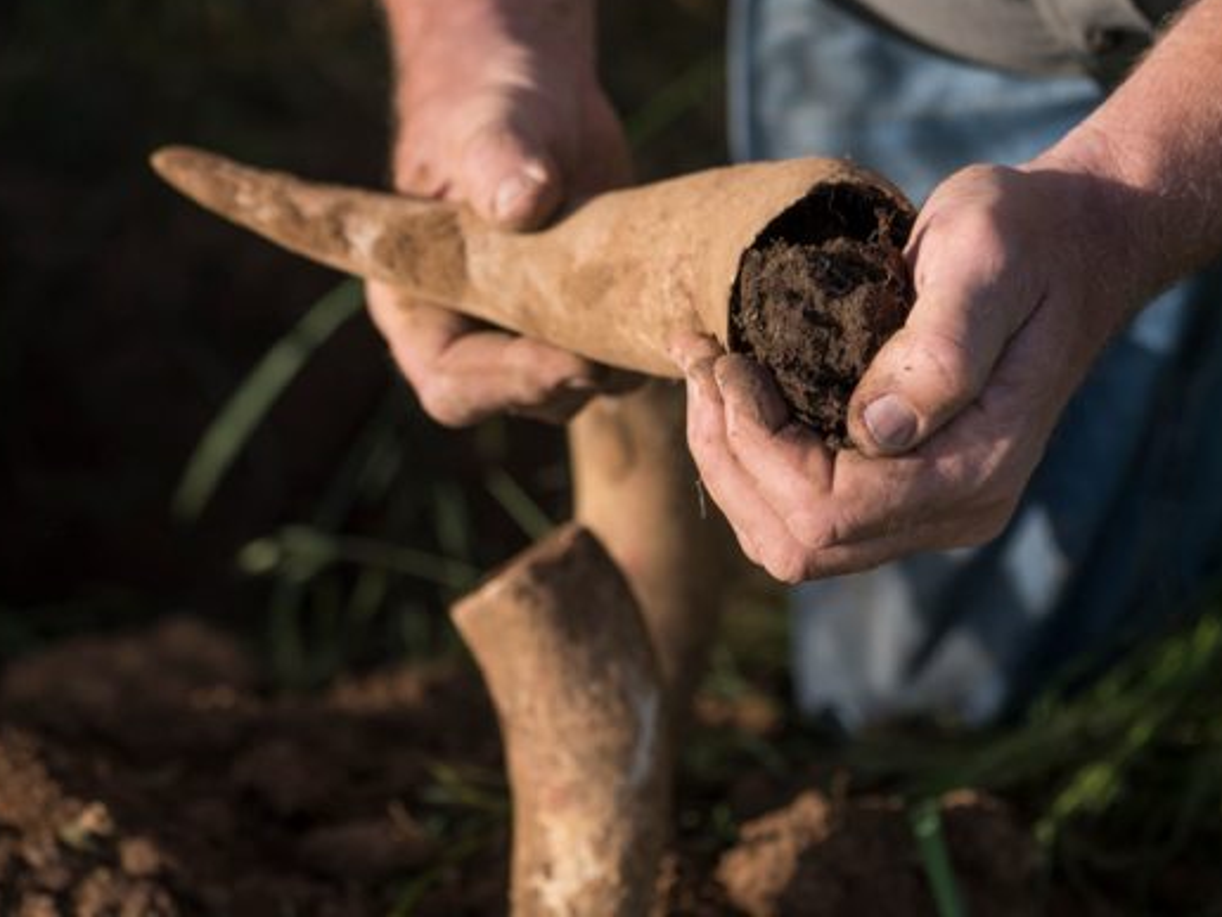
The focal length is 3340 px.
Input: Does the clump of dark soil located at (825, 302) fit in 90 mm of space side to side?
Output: Yes
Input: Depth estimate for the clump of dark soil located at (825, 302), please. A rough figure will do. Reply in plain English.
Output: It's roughly 1073 mm from the lens.
